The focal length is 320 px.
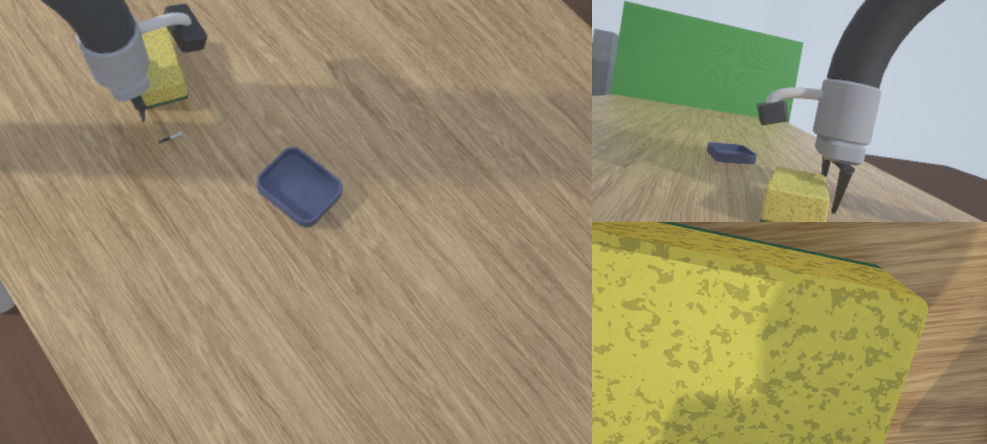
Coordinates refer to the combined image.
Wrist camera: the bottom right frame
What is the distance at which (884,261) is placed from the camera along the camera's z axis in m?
0.10

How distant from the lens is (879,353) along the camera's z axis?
2.42 inches

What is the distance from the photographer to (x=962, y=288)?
0.316ft

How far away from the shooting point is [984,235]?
9.1 cm

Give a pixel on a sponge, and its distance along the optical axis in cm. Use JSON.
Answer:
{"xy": [705, 351], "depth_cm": 6.3}
